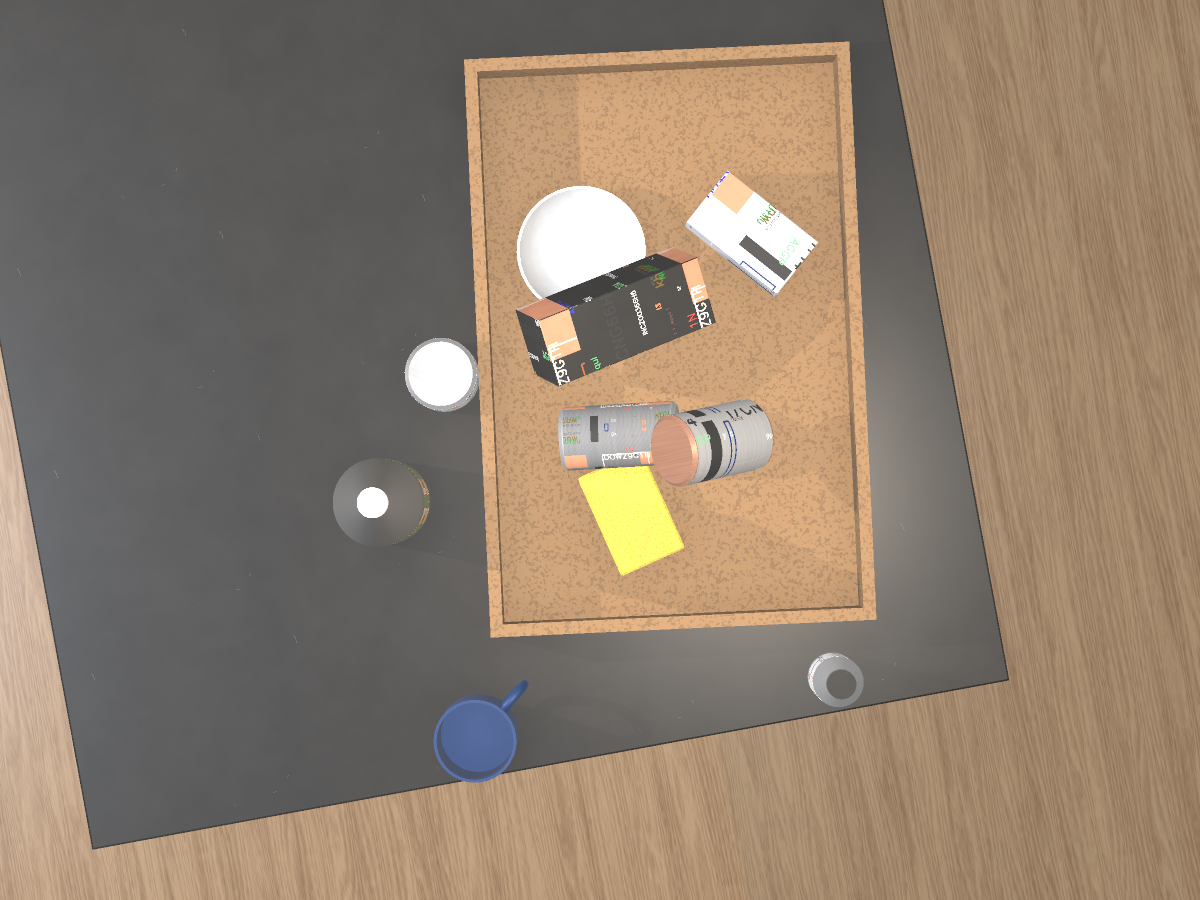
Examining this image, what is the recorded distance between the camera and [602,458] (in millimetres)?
3929

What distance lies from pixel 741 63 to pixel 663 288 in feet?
0.86

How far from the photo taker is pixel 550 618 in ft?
13.14

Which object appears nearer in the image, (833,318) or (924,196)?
(833,318)

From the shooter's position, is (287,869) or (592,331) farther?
(287,869)

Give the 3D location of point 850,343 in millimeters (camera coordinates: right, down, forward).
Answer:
(260, -111, 3945)

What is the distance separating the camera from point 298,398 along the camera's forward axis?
401.2 centimetres

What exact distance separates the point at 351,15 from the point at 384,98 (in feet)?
0.31

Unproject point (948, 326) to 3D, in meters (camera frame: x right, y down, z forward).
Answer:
(0.445, -0.158, 4.851)

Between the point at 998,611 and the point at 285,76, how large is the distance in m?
1.33

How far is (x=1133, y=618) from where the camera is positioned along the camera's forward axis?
4.85m

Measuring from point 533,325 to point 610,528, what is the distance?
241 millimetres

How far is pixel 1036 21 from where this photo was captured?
4.86 meters

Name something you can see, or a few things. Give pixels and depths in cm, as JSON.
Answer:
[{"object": "bottle", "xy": [835, 679], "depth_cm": 384.9}, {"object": "box", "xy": [751, 233], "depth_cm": 393.8}]

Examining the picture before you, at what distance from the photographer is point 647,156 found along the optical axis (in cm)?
401.1

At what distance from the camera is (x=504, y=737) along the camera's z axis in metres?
4.00

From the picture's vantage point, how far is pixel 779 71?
4.01m
